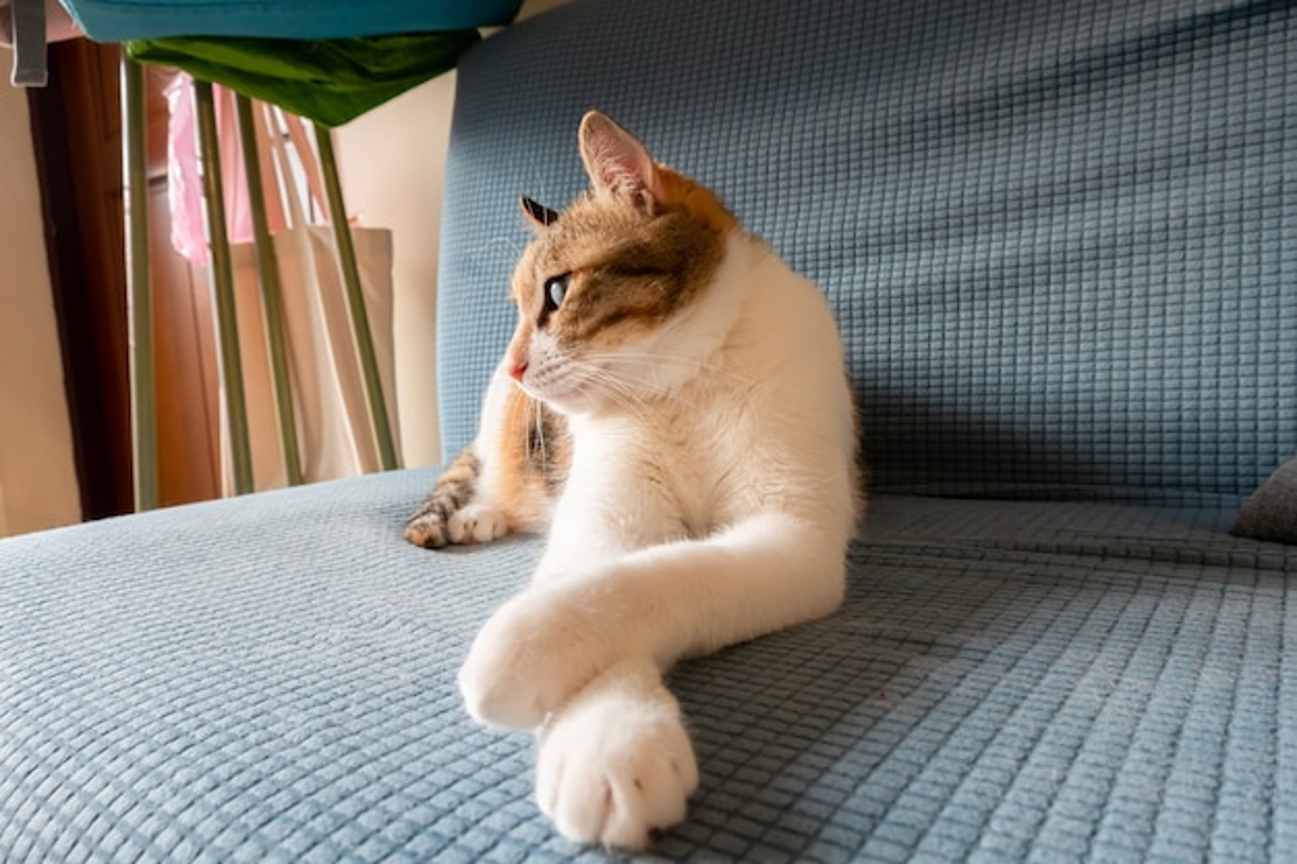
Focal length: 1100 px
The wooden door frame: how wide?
8.9 centimetres
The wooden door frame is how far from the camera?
It's about 140.1 centimetres away.
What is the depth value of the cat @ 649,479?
59.2 centimetres from the camera.
